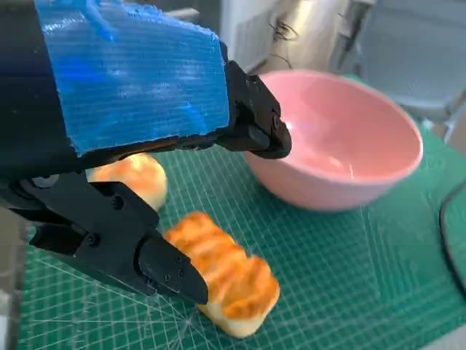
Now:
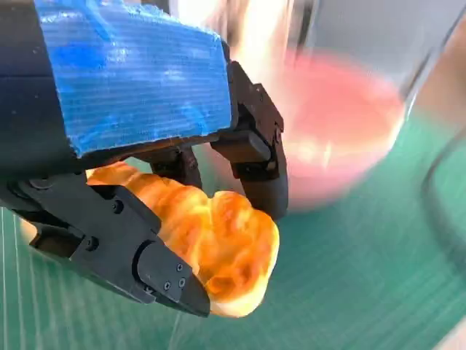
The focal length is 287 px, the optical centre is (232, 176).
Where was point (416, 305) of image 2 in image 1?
[410, 314]
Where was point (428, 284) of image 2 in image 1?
[425, 298]
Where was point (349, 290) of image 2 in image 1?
[353, 291]
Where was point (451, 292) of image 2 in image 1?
[444, 308]
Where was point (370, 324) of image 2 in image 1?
[366, 321]
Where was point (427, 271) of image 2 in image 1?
[427, 287]
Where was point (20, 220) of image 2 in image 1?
hidden
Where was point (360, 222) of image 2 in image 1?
[372, 235]
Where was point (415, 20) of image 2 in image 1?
out of view
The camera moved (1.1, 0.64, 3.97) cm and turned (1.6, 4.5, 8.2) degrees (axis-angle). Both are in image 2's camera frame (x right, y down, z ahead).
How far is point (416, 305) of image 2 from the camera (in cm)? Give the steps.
Match in image 1: (410, 314)
Lens distortion: small
Without the rotation = (410, 314) rotated by (-1.6, -4.5, -8.2) degrees = (400, 293)
Shift in x = 400 − 416 = -16 px
Pixels from centre = 400 − 232 = 168 px
Depth = (focal length × move right − pixels from centre × move ahead) / shift = (287 × 1.1 − 168 × 3.97) / (-16) = (315.7 − 666.96) / (-16) = -351.26 / (-16) = 22.0 cm
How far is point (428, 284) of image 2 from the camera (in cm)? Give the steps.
Match in image 1: (425, 298)
Lens distortion: small
Without the rotation = (425, 298) rotated by (-1.6, -4.5, -8.2) degrees = (411, 275)
Shift in x = 411 − 428 = -17 px
Pixels from centre = 411 − 232 = 179 px
Depth = (focal length × move right − pixels from centre × move ahead) / shift = (287 × 1.1 − 179 × 3.97) / (-17) = (315.7 − 710.63) / (-17) = -394.93 / (-17) = 23.2 cm
